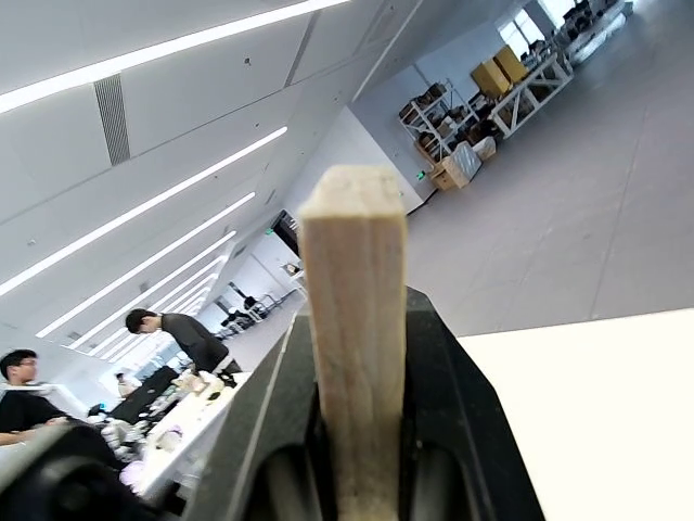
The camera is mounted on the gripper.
Operator: How far back is the spot at [629, 354] relative to the spot at [301, 360], as seen by the camera?
A: 29.7cm B: 19.4cm C: 45.3cm D: 69.1cm
Robot: A
Operator: How far back is the spot at [666, 421] relative to the spot at [440, 347], as seen by the camera?
A: 22.0cm B: 44.9cm
Robot: A
Operator: How far back is the spot at [676, 338] relative to the spot at [627, 473], as seen by the camera?
A: 5.7cm B: 11.8cm
Robot: A
Operator: Using depth, how far is the spot at [666, 421] from the spot at [676, 338]?
A: 1.1cm B: 4.7cm C: 9.8cm D: 2.2cm
Robot: C
Operator: What depth would a depth sensor at the camera report for the spot at [566, 327]?
A: 45.6cm B: 22.0cm
Robot: A
Operator: What is the Euclidean distance between the spot at [440, 347] and the spot at [301, 360]?
A: 2.8cm B: 5.2cm
Robot: A
